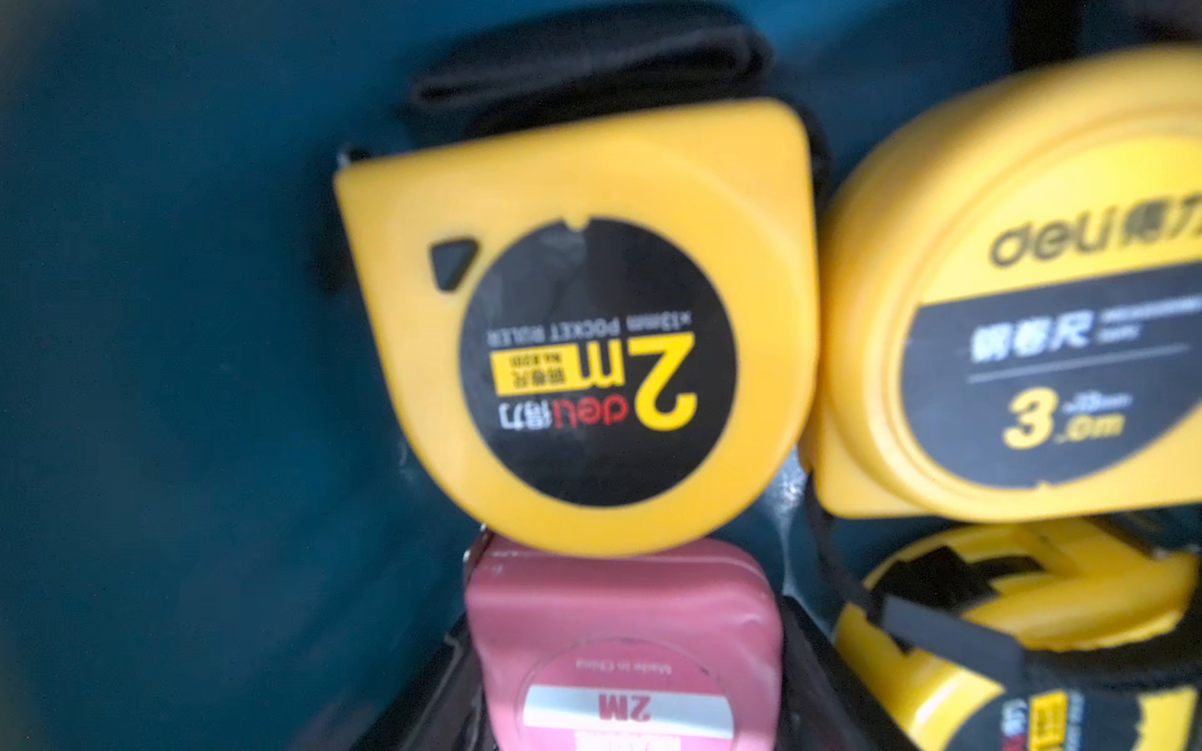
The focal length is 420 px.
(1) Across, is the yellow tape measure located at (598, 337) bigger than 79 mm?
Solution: No.
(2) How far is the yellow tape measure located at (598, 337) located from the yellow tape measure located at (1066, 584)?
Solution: About 82 mm, straight-line.
